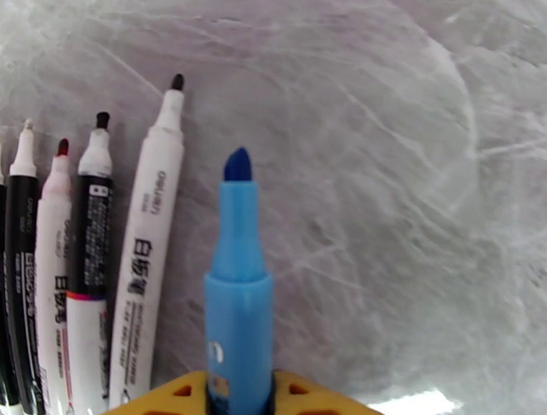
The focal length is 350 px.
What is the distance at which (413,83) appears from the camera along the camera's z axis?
12.0 cm

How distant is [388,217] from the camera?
0.116 m

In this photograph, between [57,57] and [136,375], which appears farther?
[57,57]

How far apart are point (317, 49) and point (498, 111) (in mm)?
82

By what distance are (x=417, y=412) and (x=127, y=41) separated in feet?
0.645

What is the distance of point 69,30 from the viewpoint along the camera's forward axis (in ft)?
0.422

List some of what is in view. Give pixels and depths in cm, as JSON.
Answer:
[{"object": "uncapped blue pen", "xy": [238, 286], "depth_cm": 6.5}]

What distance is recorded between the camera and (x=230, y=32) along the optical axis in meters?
0.124

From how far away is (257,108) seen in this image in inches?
4.77

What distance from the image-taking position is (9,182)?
0.109 meters

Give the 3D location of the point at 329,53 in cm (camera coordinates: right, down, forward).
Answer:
(2.2, -5.9, 12.2)

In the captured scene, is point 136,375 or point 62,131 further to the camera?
point 62,131

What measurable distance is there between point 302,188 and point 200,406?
0.253ft

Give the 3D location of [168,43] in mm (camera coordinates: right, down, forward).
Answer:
(-42, -68, 125)

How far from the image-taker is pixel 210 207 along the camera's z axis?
0.390 ft

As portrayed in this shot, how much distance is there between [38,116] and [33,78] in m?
0.024

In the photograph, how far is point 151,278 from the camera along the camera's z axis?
0.347ft
